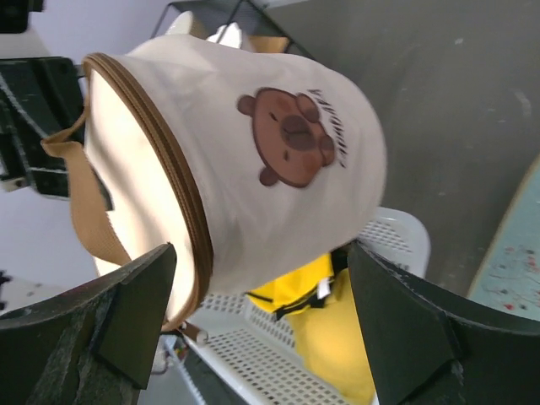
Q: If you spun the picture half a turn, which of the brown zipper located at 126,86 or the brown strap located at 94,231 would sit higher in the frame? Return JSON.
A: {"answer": "the brown strap"}
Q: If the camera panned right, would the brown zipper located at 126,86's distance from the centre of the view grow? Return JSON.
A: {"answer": "yes"}
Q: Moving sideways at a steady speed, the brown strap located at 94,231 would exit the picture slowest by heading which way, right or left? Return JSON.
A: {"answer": "right"}
